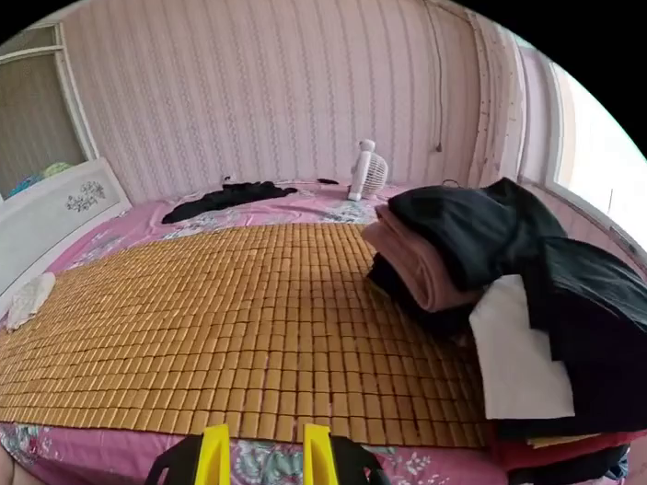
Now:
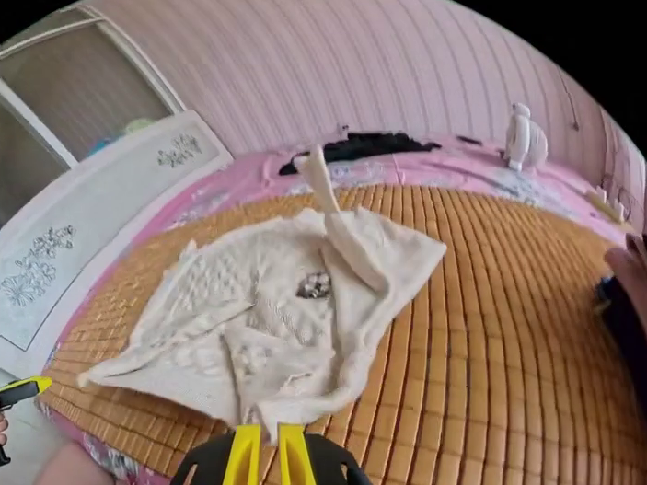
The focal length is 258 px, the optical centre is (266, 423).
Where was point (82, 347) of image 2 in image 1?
out of view
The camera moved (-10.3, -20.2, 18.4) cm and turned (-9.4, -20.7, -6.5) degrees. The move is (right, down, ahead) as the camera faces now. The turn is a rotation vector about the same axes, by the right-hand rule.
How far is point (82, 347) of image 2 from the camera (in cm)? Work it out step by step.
Match in image 1: out of view, so can't triangulate
Depth by eye ~ 76.2 cm
